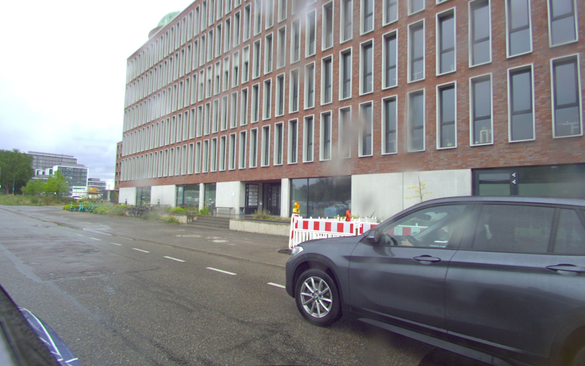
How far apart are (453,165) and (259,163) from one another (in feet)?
43.0

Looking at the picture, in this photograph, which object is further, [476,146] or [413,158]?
[413,158]

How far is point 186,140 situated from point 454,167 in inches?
968

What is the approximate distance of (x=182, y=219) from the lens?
21028mm

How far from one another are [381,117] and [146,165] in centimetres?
3086

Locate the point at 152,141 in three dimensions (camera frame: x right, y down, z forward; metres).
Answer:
(-16.03, -4.64, 36.03)

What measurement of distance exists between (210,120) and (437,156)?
19936mm

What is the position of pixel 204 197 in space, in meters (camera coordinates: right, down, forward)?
(-7.57, 1.37, 27.73)

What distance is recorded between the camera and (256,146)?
23648 mm

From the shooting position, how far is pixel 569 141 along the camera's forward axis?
429 inches

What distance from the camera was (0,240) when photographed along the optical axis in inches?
372

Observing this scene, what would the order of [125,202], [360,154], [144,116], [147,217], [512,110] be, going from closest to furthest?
[512,110], [360,154], [147,217], [125,202], [144,116]

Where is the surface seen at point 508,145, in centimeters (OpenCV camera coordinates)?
(881, -141, 1212)

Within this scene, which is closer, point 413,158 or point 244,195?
point 413,158

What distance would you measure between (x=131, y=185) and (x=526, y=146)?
134 feet

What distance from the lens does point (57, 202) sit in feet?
174

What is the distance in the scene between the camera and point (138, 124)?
129ft

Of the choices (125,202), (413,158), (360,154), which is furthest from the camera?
(125,202)

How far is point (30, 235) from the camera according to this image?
1155 centimetres

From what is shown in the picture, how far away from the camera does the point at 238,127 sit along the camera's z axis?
2461 cm

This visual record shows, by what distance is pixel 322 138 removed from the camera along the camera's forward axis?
736 inches

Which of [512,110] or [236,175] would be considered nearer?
[512,110]

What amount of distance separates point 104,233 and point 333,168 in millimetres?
12218
